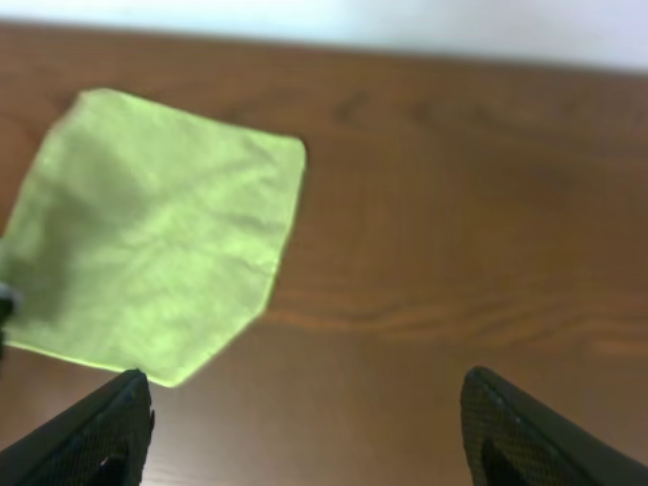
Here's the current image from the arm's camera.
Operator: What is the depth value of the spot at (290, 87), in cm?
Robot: approximately 52.9 centimeters
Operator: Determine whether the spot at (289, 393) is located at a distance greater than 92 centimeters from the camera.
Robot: no
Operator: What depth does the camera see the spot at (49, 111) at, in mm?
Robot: approximately 500 millimeters
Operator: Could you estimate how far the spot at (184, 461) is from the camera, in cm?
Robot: approximately 43.0 centimeters
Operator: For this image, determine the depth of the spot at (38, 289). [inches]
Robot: approximately 17.9 inches
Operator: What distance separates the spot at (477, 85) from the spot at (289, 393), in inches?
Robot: approximately 16.8 inches
